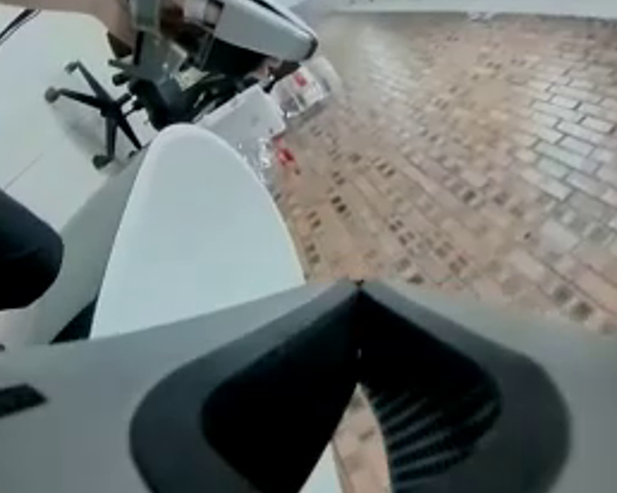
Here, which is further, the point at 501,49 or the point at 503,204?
the point at 501,49

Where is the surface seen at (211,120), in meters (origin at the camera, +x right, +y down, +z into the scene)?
(-0.581, -0.698, 2.001)

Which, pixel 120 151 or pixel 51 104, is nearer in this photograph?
pixel 51 104

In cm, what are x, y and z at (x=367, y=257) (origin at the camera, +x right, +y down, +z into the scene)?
(18.8, 3.9, 120.3)

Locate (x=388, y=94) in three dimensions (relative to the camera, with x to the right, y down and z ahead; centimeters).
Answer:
(45.0, -83.4, 186.7)

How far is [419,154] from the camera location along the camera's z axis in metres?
1.37

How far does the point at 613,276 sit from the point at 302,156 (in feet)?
5.08

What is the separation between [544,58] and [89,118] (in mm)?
2249

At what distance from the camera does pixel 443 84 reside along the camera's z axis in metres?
1.60

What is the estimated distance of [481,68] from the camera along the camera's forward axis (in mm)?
1488

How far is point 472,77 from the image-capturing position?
1.49m

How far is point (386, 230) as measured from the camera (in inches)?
48.27

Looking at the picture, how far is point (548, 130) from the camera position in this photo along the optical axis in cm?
102.6

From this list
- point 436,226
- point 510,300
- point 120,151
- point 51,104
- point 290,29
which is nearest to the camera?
point 290,29

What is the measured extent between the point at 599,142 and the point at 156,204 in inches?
47.64

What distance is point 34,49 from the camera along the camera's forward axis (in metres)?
1.39

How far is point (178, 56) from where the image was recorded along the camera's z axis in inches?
10.98

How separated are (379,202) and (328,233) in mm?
221

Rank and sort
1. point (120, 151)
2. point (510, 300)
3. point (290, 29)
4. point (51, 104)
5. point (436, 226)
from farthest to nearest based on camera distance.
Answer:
point (120, 151) → point (51, 104) → point (436, 226) → point (510, 300) → point (290, 29)

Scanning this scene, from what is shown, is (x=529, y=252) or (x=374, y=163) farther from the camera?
(x=374, y=163)

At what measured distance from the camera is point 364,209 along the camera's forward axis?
1.36 metres

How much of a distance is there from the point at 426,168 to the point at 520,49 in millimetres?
875

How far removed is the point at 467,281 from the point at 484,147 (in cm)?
54.7
